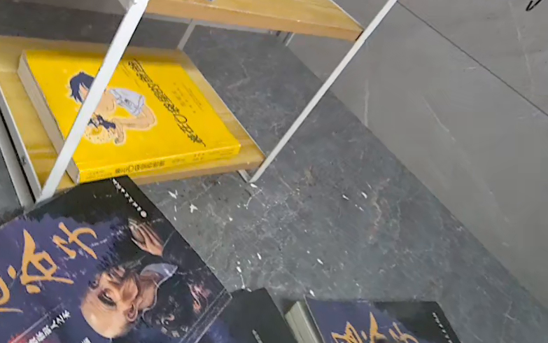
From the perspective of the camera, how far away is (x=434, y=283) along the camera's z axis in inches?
27.14

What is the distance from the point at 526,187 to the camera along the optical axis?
0.870 m

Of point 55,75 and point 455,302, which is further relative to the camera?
point 455,302

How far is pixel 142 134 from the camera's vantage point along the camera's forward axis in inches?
17.36

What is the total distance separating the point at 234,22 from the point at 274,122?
1.275 ft

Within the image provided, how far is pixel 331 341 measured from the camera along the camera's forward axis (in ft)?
1.521

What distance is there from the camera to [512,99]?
0.861 metres

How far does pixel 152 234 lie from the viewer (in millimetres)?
393

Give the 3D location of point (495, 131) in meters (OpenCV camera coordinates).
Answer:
(0.331, -0.068, 0.881)

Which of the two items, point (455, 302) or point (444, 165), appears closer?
point (455, 302)

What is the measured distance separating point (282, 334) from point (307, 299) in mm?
47

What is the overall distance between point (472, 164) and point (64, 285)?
751mm

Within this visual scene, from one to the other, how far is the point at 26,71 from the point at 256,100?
413mm

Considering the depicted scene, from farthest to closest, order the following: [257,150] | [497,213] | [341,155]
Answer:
[497,213] → [341,155] → [257,150]

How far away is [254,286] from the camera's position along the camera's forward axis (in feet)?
1.587

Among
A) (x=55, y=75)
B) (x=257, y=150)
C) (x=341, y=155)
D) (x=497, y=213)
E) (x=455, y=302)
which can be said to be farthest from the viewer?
(x=497, y=213)

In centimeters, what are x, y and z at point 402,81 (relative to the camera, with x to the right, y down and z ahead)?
(21.8, -16.1, 95.4)

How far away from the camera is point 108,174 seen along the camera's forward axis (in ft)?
1.281

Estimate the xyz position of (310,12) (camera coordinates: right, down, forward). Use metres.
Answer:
(0.029, -0.137, 0.443)

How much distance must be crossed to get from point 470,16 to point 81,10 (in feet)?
2.083

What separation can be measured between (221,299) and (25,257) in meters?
0.163

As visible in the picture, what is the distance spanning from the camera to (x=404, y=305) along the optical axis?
0.579 metres
